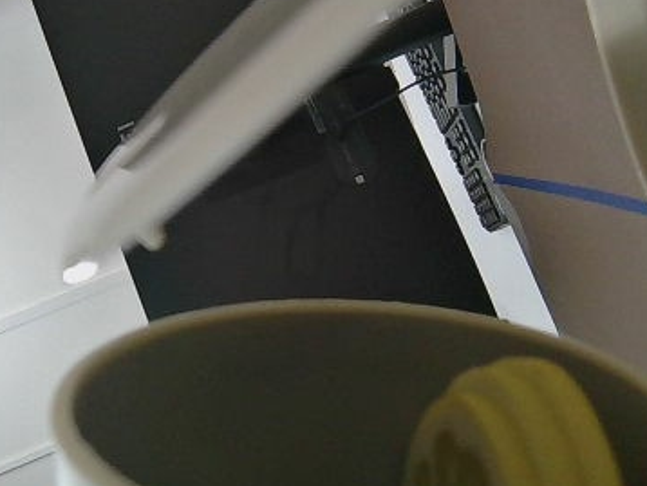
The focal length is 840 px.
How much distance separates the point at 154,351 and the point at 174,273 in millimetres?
690

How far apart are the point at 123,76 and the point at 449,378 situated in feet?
2.544

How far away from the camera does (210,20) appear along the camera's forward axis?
0.877 meters

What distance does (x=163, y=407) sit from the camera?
5.19 inches

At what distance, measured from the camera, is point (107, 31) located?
0.871 meters

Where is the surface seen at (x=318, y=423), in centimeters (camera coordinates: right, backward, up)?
(-0.1, -14.6, -3.1)

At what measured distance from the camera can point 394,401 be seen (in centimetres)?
14.4

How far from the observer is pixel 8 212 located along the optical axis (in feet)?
8.343

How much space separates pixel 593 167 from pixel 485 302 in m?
0.287

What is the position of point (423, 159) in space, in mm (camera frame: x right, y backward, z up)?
(100, -847, 83)

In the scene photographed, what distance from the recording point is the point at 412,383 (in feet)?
0.471

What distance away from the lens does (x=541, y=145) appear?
62.5 cm

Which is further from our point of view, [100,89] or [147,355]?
[100,89]

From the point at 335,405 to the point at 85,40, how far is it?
0.802 m

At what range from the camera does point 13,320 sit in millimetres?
2587

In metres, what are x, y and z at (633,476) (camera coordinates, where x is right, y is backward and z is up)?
(0.041, -0.114, -0.031)

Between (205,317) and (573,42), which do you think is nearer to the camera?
(205,317)

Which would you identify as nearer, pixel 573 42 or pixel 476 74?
pixel 573 42

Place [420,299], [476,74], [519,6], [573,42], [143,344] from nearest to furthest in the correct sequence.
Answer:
[143,344] → [573,42] → [519,6] → [476,74] → [420,299]

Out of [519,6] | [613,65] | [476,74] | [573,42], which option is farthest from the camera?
[476,74]

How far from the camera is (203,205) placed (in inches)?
32.39

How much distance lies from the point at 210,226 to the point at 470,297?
10.34 inches

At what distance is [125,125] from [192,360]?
747mm
